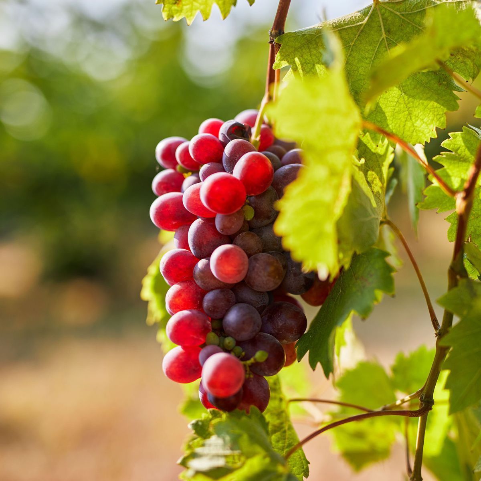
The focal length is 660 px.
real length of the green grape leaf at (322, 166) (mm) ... 94
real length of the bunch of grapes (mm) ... 153
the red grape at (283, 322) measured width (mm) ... 21
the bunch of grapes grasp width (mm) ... 89
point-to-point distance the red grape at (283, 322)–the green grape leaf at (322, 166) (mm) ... 109
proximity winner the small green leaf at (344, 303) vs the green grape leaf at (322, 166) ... green grape leaf
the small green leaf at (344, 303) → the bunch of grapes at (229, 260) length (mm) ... 62
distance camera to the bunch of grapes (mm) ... 339
